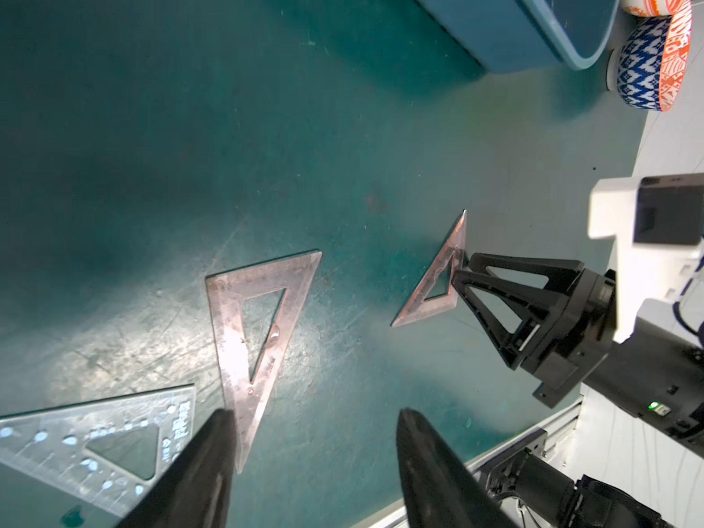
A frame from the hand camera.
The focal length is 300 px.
I'm trying to aim at the bluish triangle at <33, 439> — tell me the sideways and up/down shift. Measure in m. Positive means right and down.
[-0.118, 0.031]
How far left or right should I steer the arm to line up with the long smoky triangle at <230, 333>? Measure in m. Use signs: + is right.
-0.048
Determine if the end effector, advanced 0.1 m along its pointing direction, would still be short of the long smoky triangle at <230, 333>. Return a boolean.
False
